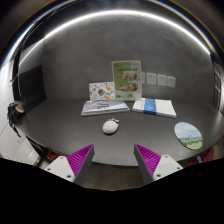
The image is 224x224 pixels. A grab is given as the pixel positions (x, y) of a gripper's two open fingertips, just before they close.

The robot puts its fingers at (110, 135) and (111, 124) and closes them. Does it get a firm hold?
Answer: Yes

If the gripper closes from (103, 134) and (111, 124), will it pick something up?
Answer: Yes

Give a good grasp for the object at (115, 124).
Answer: [[100, 130], [120, 128]]

